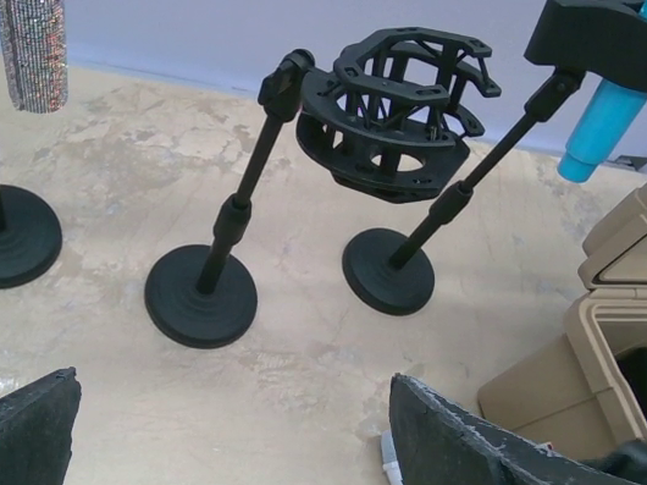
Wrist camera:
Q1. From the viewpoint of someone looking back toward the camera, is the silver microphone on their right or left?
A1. right

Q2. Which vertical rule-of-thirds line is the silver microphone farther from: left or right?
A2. right

